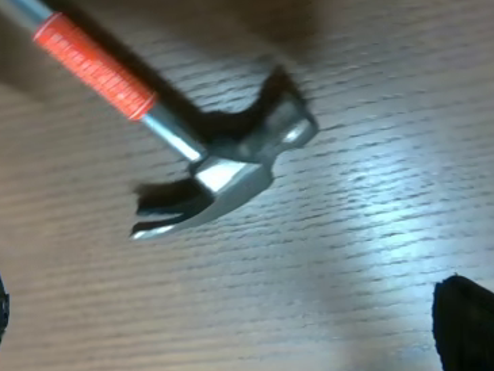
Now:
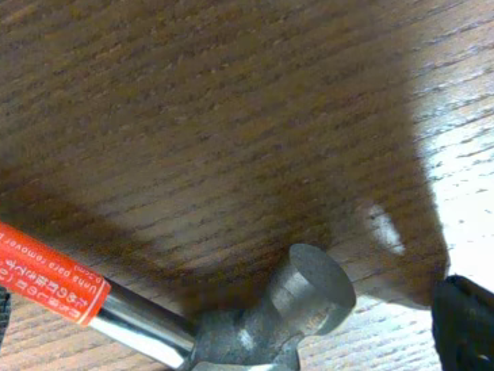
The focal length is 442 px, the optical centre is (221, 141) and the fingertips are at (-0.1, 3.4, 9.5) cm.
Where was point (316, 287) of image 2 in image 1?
[296, 110]
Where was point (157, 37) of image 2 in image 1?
out of view
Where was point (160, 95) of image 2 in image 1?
out of view
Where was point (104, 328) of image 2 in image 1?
[149, 123]
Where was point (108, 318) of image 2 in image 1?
[153, 118]
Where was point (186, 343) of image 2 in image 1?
[201, 147]
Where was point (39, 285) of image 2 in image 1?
[114, 82]
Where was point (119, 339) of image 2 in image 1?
[159, 131]
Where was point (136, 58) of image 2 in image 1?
out of view
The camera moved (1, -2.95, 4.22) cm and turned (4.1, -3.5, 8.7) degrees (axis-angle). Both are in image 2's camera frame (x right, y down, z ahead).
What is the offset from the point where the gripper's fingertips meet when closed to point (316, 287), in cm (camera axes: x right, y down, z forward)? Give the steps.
In image 1: (296, 110)
Lens distortion: small
With the camera's turn undone = (296, 110) rotated by (-4.1, 3.5, -8.7) degrees = (320, 128)
Shift in y = 128 − 287 = -159 px
Pixels from centre = 128 − 141 = -13 px
Depth = (focal length × move down − pixels from centre × move ahead) ÷ shift = (442 × (-2.95) − (-13) × 4.22) ÷ (-159) = (-1303.9 − (-54.86)) ÷ (-159) = -1249.04 ÷ (-159) = 7.9 cm
Right of the camera = (x − centre x) × depth ÷ focal length = (316 − 221) × 7.9 ÷ 442 = 1.7 cm
Down from the camera = (y − centre y) × depth ÷ focal length = (287 − 141) × 7.9 ÷ 442 = 2.6 cm
From the fingertips = (right, down, depth) − fingertips = (1.7, 2.6, 7.9) − (-0.1, 3.4, 9.5) = (1.8, -0.8, -1.6) cm
Between the fingers? maybe
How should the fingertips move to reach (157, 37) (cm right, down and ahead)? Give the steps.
In image 1: out of view, so can't triangulate
Depth ≈ 7.6 cm
Right of the camera = (x − centre x) × depth ÷ focal length = (157 − 221) × 7.6 ÷ 442 = -1.1 cm
Down from the camera = (y − centre y) × depth ÷ focal length = (37 − 141) × 7.6 ÷ 442 = -1.8 cm
From the fingertips = (right, down, depth) − fingertips = (-1.1, -1.8, 7.6) − (-0.1, 3.4, 9.5) = (-1.0, -5.2, -1.9) cm
Between the fingers? no
